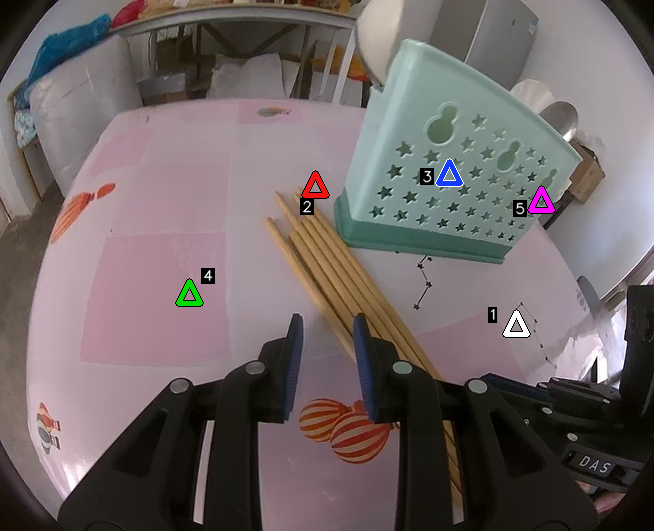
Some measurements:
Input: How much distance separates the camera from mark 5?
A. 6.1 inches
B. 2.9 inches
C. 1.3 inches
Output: A. 6.1 inches
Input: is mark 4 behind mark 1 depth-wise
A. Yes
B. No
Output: B. No
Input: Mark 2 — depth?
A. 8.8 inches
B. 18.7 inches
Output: A. 8.8 inches
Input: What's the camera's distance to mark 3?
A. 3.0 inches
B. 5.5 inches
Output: B. 5.5 inches
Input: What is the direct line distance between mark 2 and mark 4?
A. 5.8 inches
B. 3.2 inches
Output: A. 5.8 inches
